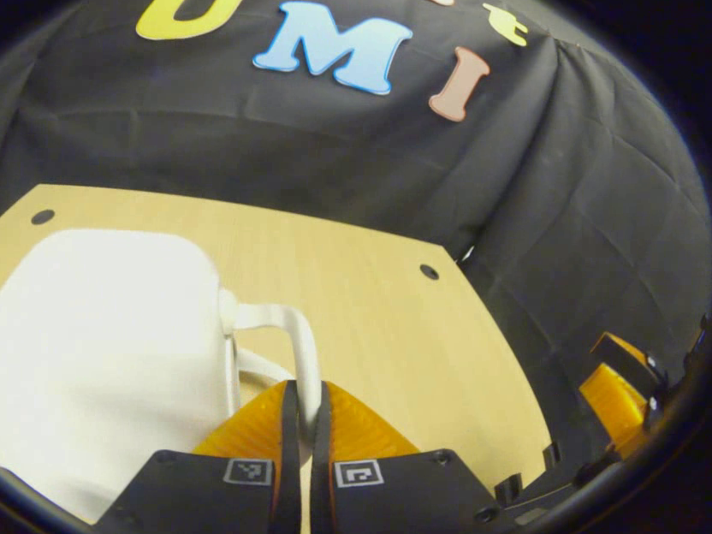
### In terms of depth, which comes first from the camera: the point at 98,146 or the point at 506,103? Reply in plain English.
The point at 98,146 is nearer the lens.

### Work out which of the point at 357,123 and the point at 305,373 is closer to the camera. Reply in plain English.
The point at 305,373, by the look of it.

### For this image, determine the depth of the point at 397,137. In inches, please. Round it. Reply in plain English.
Depth: 30 in.

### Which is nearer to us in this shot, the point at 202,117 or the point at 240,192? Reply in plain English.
The nearer one is the point at 202,117.

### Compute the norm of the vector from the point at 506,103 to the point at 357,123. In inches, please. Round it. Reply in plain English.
About 23 in.

